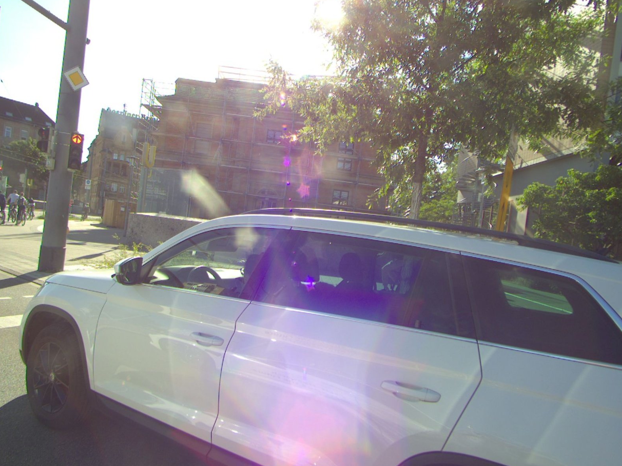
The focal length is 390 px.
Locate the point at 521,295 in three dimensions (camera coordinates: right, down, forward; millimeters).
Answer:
(816, 237, 1559)

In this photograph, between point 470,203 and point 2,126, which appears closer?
point 470,203

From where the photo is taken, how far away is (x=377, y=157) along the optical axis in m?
5.09

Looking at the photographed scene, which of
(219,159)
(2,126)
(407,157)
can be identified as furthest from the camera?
(2,126)

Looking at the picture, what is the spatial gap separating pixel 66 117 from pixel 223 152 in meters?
24.9

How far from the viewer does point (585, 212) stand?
20247 millimetres

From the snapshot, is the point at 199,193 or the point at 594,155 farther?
the point at 199,193

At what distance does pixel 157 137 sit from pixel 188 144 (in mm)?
3218

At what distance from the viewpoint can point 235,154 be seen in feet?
109

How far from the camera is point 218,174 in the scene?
31.9 m

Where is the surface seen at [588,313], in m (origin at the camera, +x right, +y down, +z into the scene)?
(1.01, 0.28, 1.48)

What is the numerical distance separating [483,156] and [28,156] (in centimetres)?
8133

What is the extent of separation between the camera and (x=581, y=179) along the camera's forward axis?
2015 cm

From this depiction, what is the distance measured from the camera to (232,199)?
3237 cm

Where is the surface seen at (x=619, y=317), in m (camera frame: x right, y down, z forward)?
(1.08, 0.29, 1.42)

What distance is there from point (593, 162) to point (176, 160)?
31.5 m

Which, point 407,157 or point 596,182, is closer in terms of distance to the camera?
point 407,157

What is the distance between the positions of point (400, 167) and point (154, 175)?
72.9ft

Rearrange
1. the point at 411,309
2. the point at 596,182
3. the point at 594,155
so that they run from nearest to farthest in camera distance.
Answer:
the point at 411,309
the point at 594,155
the point at 596,182

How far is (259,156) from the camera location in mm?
32092

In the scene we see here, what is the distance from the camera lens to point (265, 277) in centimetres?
380

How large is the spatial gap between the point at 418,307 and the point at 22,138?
93.6 metres

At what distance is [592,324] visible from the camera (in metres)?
1.46
